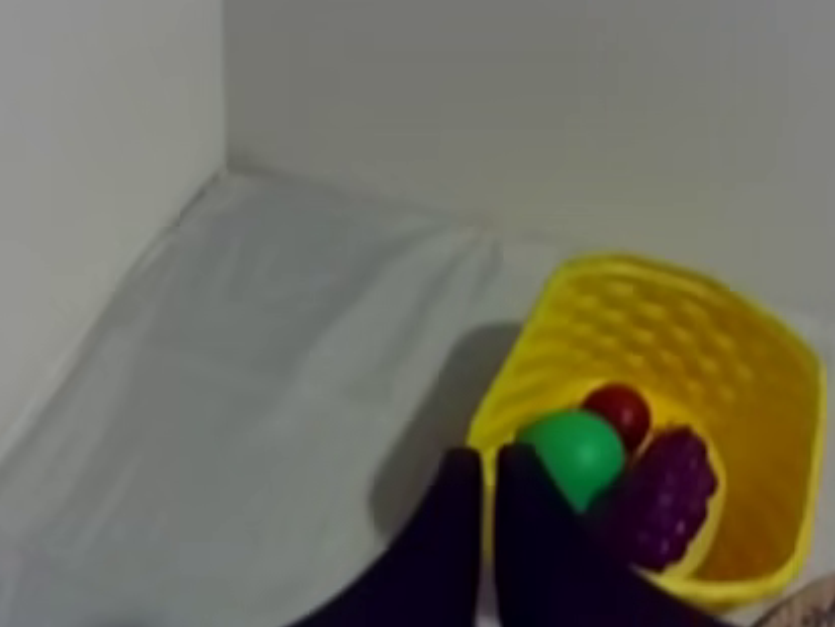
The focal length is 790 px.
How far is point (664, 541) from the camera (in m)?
0.41
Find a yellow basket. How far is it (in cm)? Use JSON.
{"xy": [743, 359], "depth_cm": 52.0}
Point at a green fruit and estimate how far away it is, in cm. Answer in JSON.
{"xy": [573, 454], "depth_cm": 44.8}
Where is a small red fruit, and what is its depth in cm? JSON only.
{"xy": [617, 409], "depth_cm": 50.5}
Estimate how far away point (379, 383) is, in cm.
55.5
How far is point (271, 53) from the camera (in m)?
0.66
